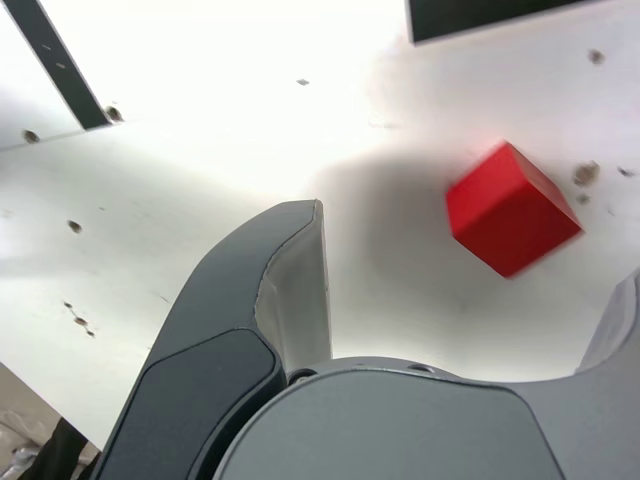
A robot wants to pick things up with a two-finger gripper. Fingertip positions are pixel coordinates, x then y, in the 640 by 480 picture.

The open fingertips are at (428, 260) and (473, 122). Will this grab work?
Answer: No

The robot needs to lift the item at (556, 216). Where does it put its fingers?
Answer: [[445, 238], [575, 153]]

